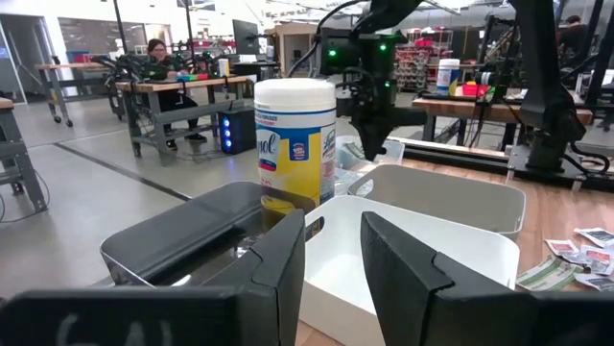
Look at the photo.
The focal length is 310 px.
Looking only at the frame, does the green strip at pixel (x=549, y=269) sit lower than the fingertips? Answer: yes
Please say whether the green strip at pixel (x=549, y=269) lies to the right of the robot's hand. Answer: yes
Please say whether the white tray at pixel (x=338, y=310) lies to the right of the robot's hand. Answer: yes
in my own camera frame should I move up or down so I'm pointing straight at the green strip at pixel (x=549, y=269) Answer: down
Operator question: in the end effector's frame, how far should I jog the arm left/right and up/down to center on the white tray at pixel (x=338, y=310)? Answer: right 14 mm, down 140 mm
